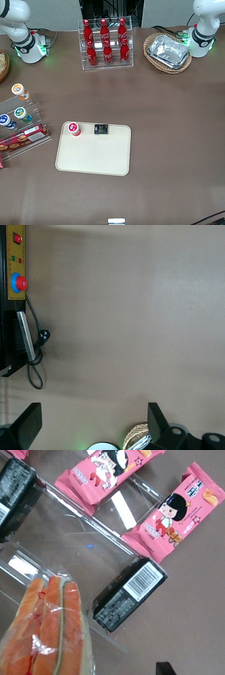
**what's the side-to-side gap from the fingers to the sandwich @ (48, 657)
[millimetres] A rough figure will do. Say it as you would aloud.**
Left: seventeen millimetres

